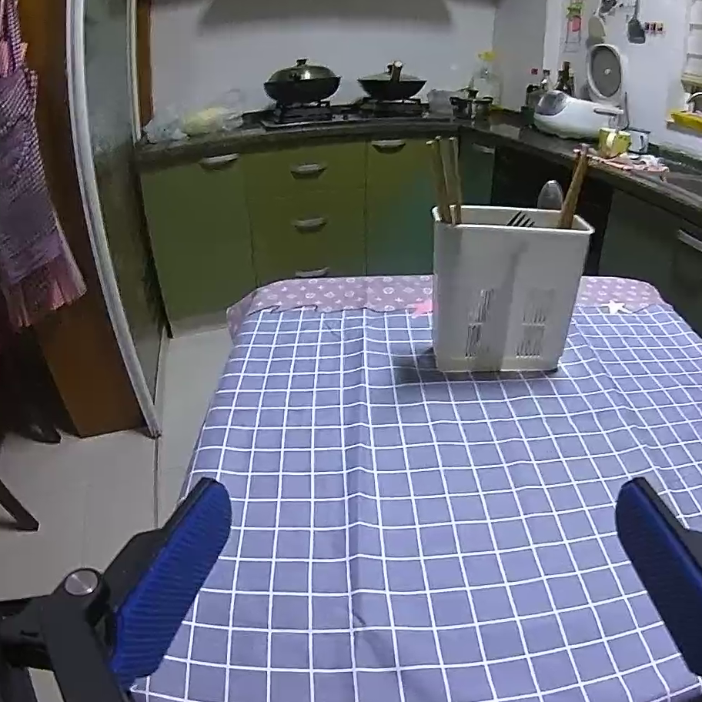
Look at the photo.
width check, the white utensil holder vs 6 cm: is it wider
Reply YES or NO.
YES

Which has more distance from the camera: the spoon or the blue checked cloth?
The more distant is the spoon.

